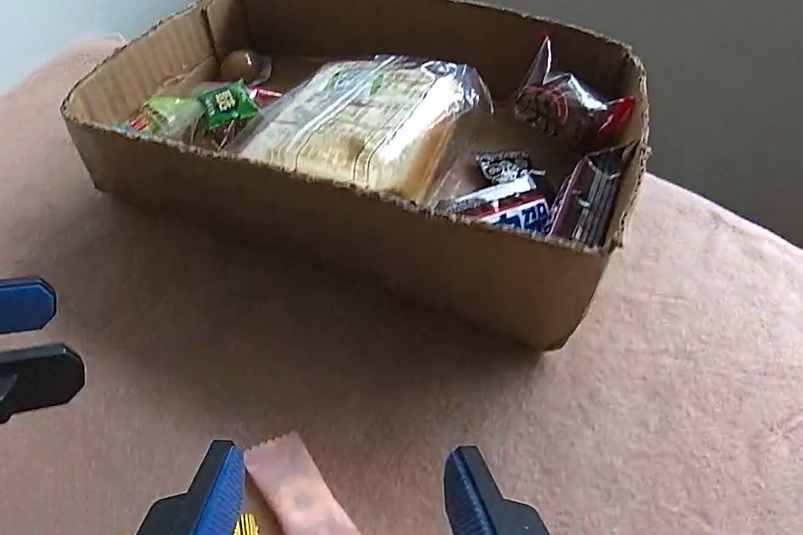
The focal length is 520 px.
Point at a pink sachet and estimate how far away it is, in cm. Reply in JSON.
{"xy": [318, 531], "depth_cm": 15.6}
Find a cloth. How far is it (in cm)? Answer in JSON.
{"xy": [737, 418], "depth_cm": 16.5}
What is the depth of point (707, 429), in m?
0.165
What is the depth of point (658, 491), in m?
0.155
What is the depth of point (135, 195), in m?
0.244
